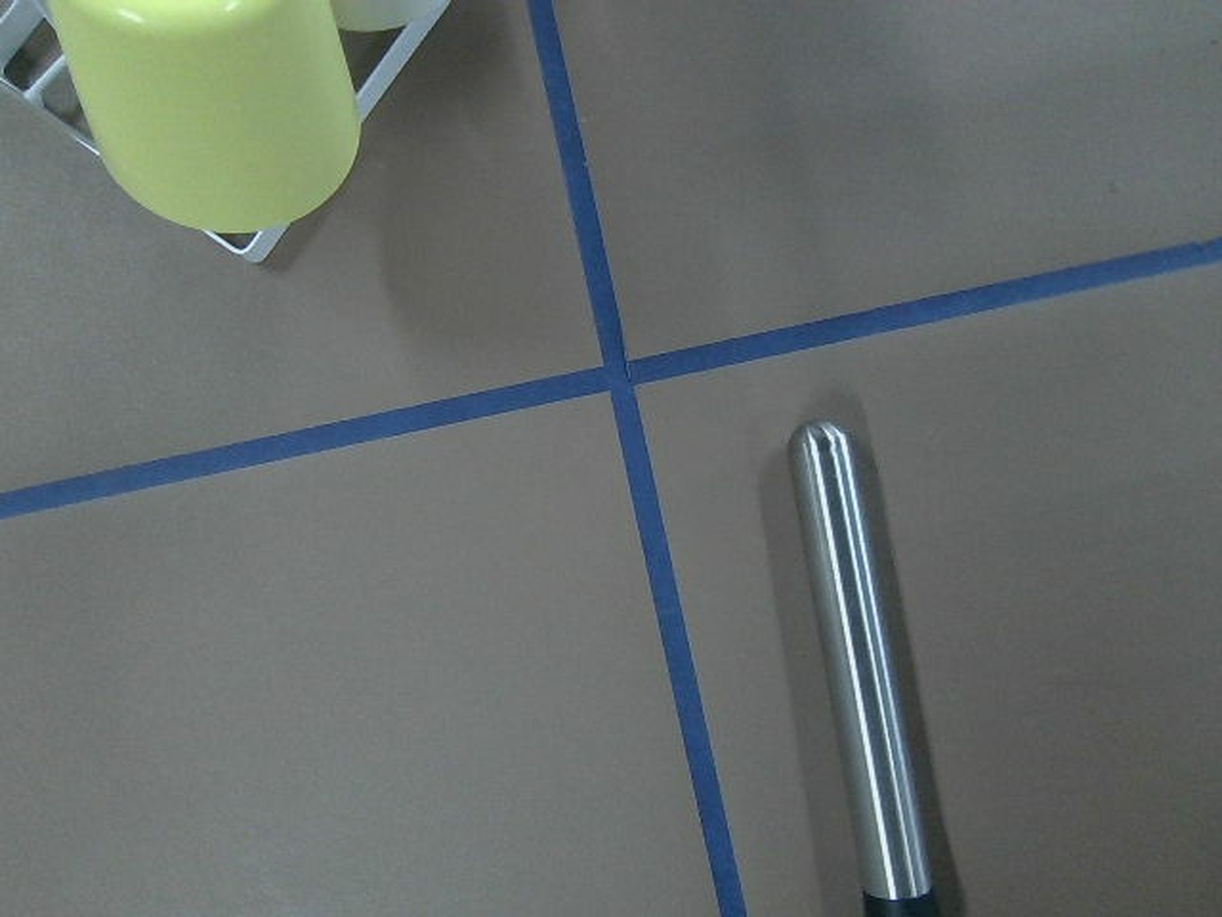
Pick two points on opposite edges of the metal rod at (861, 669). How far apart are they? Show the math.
Real span ≈ 2.4 cm
Edge pixels: (826, 675), (890, 665)
Apparent span = √((890 - 826)² + (675 - 665)²) = 65 px
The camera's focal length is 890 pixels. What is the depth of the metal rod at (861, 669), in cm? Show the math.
Depth = focal length · real span / apparent span = 890 · 2.4 / 65 = 32.9 cm
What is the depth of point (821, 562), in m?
0.332
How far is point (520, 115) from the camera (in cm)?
34.8
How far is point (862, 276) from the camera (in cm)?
34.7
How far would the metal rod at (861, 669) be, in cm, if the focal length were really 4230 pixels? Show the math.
Depth = focal length · real span / apparent span = 4230 · 2.4 / 65 = 156.2 cm
